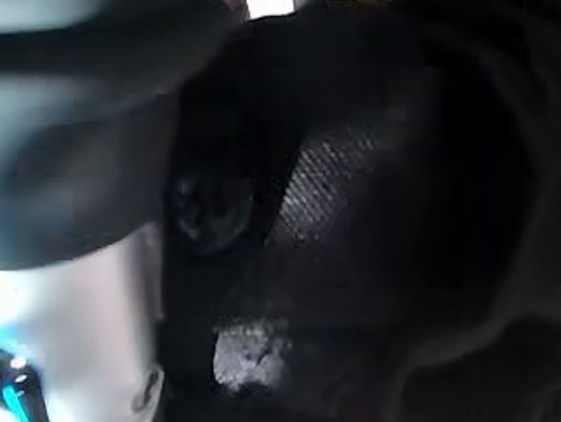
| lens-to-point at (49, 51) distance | 5.5 cm. |
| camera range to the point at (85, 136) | 6.2 cm. |
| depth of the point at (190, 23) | 6.2 cm. |
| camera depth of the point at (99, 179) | 6.6 cm. |
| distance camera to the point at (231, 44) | 8.9 cm. |
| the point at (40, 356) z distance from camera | 7.6 cm. |
